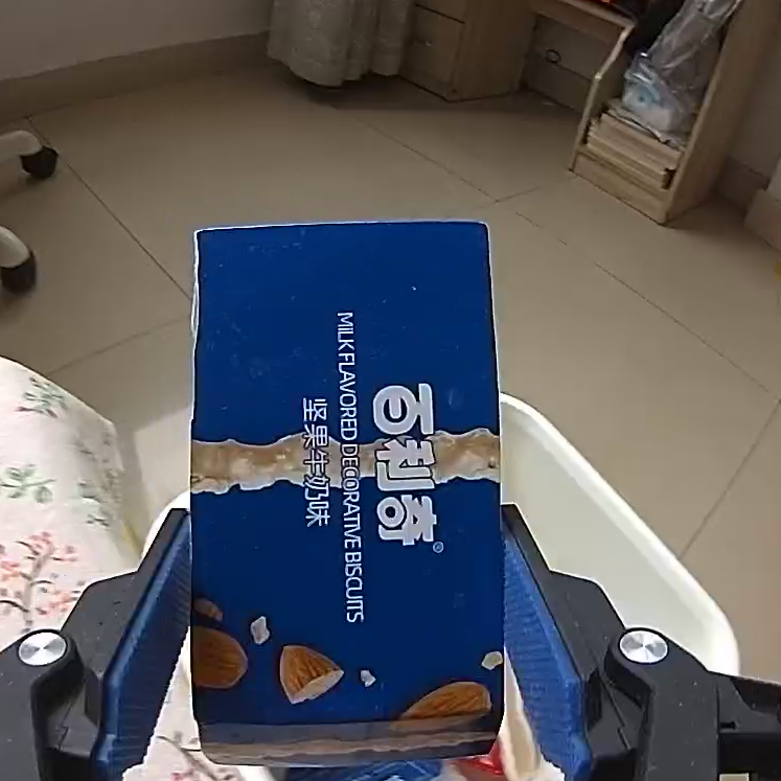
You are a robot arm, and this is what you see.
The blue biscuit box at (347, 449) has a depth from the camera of 10.7 cm.
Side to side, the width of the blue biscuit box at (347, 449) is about 5.2 cm.
